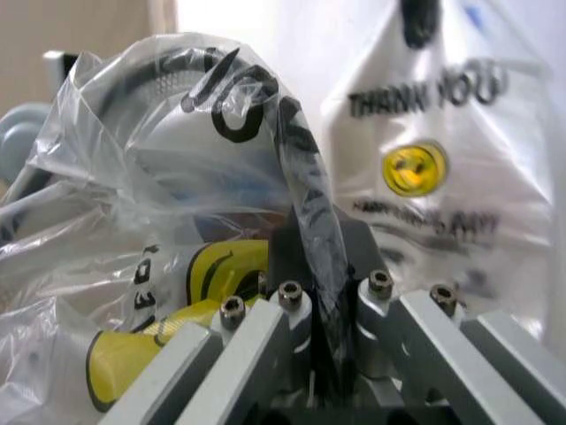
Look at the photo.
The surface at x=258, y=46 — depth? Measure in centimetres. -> 69.0 cm
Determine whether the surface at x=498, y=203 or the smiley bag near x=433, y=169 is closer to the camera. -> the surface at x=498, y=203
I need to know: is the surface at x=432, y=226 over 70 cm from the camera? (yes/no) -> no
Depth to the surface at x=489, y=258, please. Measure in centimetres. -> 35.8 cm
